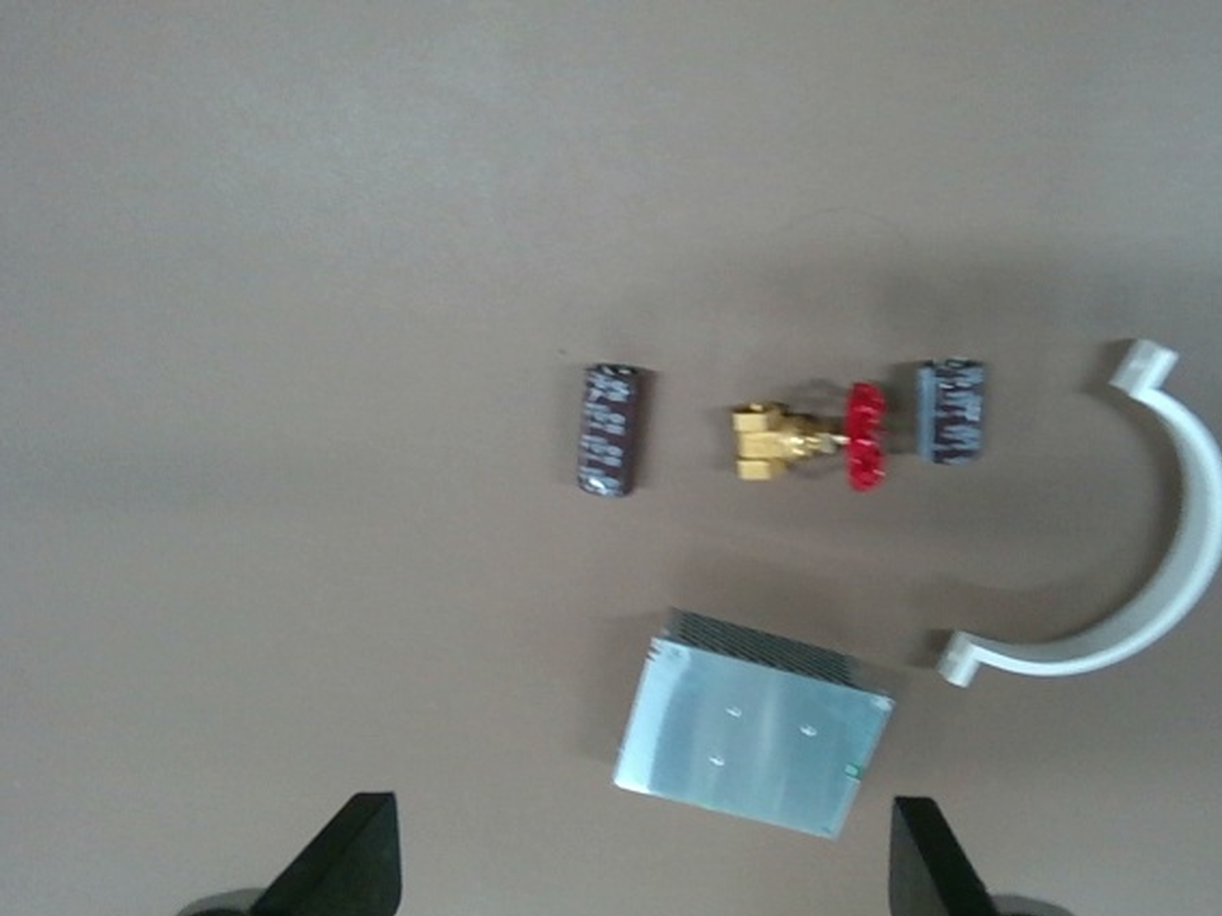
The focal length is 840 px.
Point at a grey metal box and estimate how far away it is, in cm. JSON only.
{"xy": [753, 748], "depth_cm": 45.4}
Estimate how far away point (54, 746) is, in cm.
51.0
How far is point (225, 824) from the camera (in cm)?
52.9
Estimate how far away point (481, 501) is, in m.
0.449
